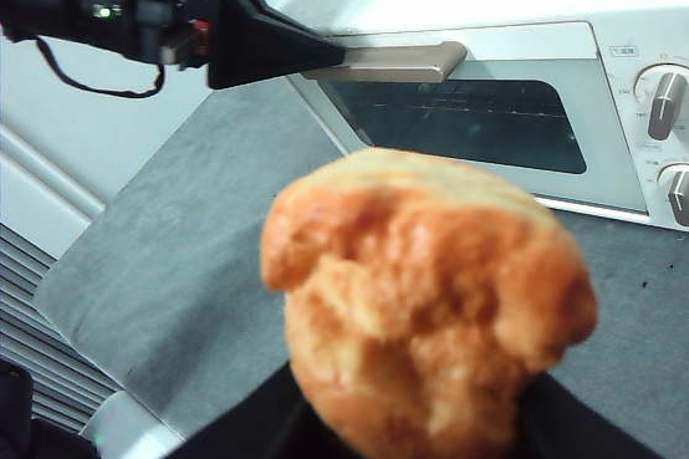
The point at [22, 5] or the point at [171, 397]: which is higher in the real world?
The point at [22, 5]
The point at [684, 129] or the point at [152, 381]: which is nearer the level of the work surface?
The point at [152, 381]
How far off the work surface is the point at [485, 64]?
171 mm
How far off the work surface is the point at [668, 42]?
184 mm
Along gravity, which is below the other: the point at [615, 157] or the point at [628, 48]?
The point at [615, 157]
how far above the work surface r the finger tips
264 mm
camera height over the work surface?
363 mm
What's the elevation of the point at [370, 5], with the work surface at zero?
204 mm
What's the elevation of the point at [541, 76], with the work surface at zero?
160 mm
